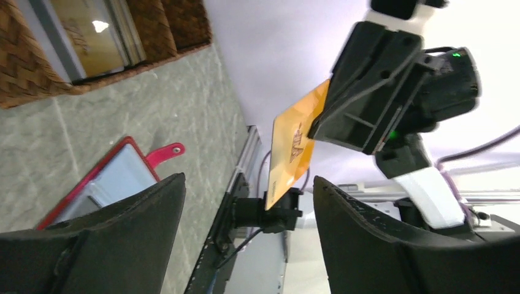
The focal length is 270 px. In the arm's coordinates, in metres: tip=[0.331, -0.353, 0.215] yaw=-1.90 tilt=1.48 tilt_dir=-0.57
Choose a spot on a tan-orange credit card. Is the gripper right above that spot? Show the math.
Tan-orange credit card: pixel (293, 146)
Going straight down, the gripper lands at: (21, 202)
Offset right in the picture ≈ 0.022 m
Offset up in the picture ≈ 0.026 m
Picture right, in the arm's axes = (cos(yaw), sin(yaw)) = (cos(-1.90), sin(-1.90)) = (-0.323, -0.946)
Picture up, in the arm's axes = (-sin(yaw), cos(yaw)) = (0.946, -0.323)
Move = offset right × picture right + offset up × picture up = 0.022 × (-0.323, -0.946) + 0.026 × (0.946, -0.323) = (0.017, -0.029) m
Target = tip + move = (0.331, -0.353) + (0.017, -0.029) = (0.348, -0.382) m
Distance to move = √(0.017² + (-0.029)²) = 0.034 m
Lined up (within 0.02 m)? 0.034 ≥ 0.02, so no
